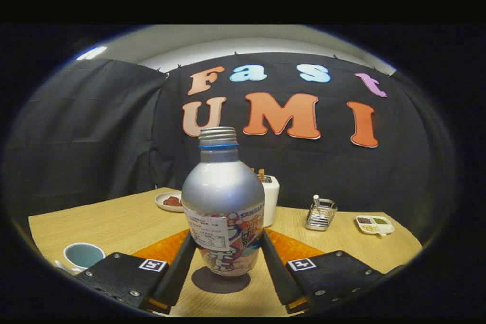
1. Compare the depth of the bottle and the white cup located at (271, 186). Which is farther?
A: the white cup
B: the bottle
A
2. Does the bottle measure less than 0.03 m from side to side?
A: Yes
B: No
B
